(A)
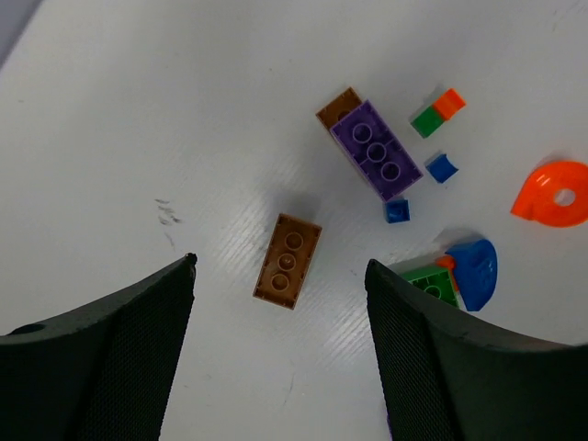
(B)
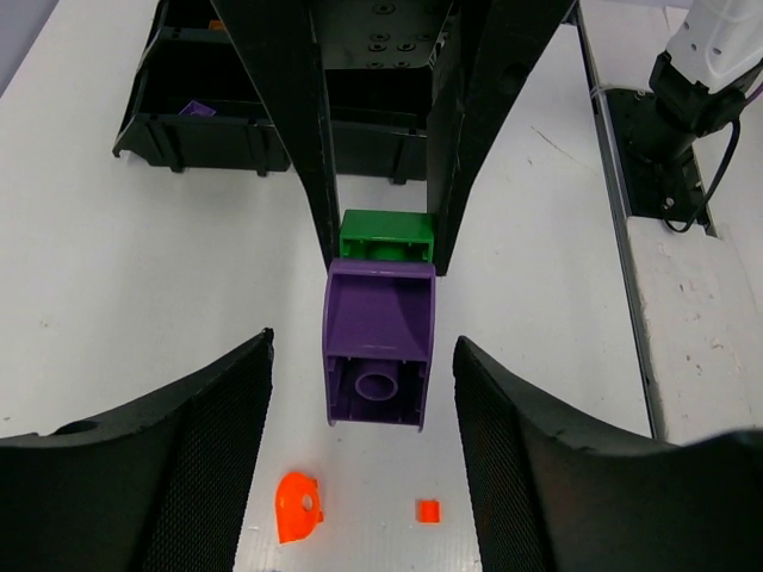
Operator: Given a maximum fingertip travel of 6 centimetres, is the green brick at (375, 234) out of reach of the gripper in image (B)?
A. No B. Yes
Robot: A. No
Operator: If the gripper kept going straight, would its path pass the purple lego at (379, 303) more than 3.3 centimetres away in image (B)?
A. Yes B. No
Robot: B. No
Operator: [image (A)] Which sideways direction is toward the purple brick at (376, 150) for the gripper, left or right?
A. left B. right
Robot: B. right
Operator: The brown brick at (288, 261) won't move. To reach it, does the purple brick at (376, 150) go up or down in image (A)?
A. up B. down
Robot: B. down
